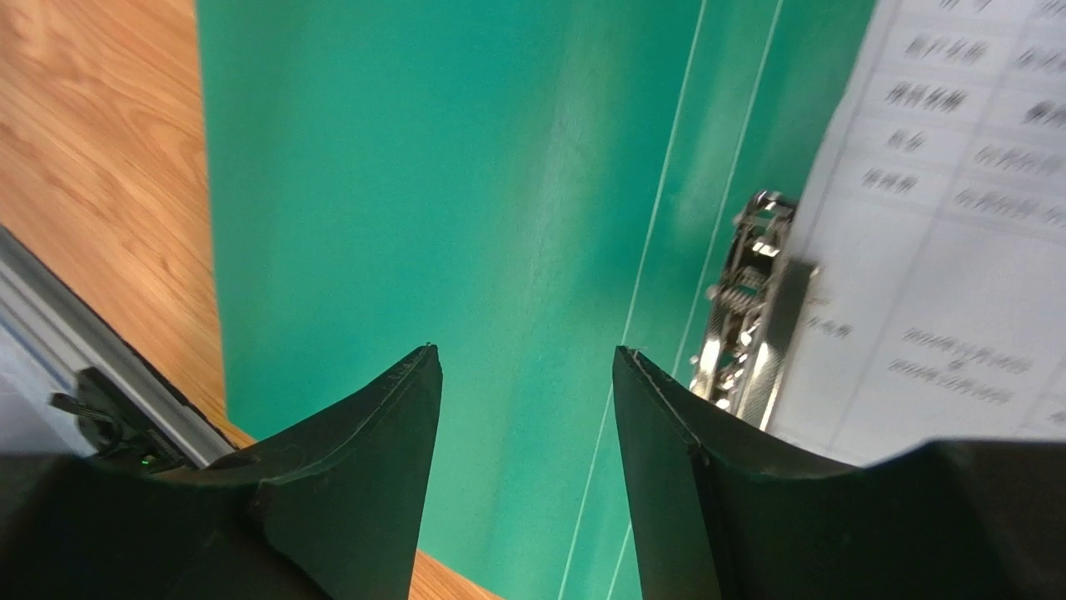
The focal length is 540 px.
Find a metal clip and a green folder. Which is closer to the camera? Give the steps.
Metal clip: pixel (756, 297), depth ≈ 16.4 cm
Green folder: pixel (490, 159), depth ≈ 20.0 cm
Comparison: 16.4 < 20.0
Answer: metal clip
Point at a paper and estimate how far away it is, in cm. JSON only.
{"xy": [930, 230], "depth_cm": 14.4}
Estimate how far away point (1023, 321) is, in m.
0.140
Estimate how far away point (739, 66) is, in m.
0.154
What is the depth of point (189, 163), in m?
0.285
